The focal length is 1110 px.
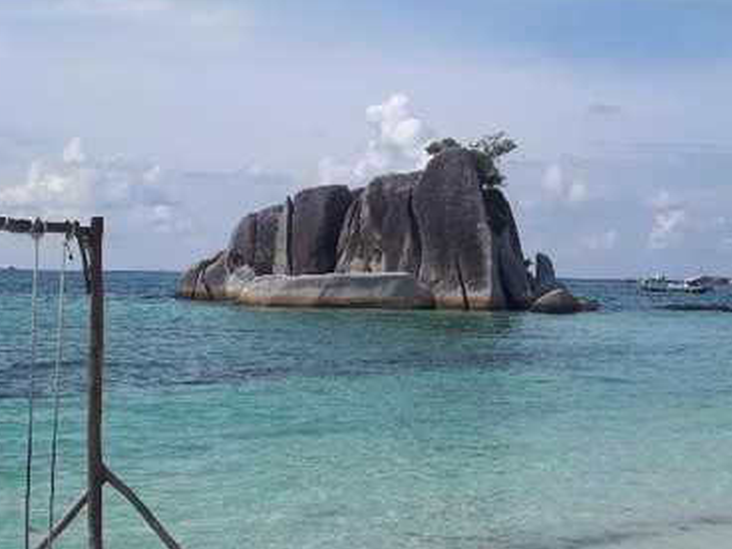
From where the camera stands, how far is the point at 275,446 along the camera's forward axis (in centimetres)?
1363

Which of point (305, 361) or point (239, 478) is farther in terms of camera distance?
point (305, 361)

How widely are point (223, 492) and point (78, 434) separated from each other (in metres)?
4.43

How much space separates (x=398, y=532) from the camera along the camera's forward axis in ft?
30.9

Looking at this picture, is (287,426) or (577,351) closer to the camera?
(287,426)

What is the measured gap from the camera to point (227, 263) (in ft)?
182

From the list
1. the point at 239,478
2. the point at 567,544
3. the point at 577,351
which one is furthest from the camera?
the point at 577,351

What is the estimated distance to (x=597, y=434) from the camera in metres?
15.2

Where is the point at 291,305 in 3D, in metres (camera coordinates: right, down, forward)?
(-3.26, 1.35, 48.12)

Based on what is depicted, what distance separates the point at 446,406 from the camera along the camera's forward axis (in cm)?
1793

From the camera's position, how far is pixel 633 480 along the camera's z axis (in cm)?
1187

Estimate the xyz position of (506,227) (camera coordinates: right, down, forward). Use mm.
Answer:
(6228, -2062, 49573)

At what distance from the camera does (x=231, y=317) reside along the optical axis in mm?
41575

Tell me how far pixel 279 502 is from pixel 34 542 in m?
2.50

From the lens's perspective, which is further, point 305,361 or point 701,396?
point 305,361

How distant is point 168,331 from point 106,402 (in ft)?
54.8

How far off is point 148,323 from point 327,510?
28.6 metres

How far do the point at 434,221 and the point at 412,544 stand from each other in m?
38.9

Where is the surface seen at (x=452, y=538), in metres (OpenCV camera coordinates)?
(0.73, 2.22, 9.24)

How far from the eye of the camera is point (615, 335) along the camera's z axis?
36.8 metres

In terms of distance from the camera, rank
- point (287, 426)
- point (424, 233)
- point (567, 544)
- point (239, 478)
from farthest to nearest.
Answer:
point (424, 233)
point (287, 426)
point (239, 478)
point (567, 544)

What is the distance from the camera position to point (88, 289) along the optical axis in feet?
21.8

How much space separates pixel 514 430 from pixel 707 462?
3.01 metres
